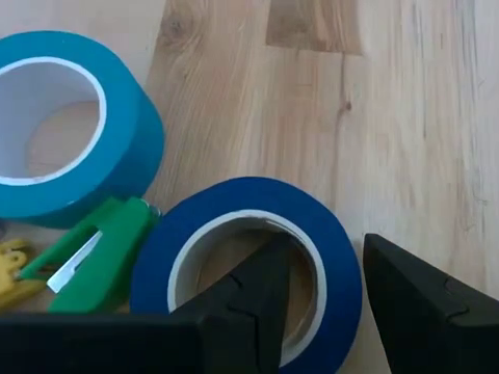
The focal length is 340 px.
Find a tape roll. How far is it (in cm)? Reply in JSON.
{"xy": [42, 71], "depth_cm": 9.6}
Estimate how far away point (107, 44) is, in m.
0.113
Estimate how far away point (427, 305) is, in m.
0.063
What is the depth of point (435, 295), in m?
0.065
